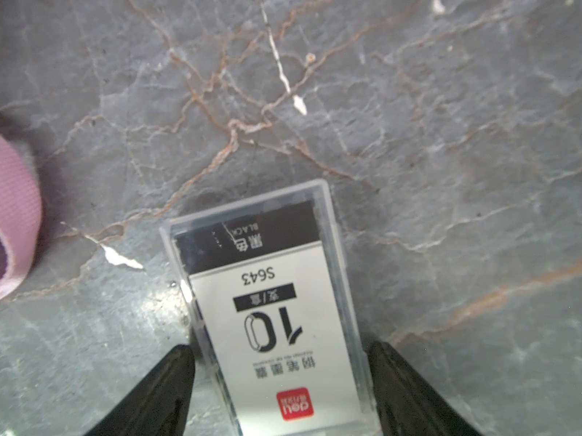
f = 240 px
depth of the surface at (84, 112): 8.0 cm
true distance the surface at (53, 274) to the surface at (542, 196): 18.0 cm
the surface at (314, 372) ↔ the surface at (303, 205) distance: 5.5 cm
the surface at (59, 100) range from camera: 7.9 cm
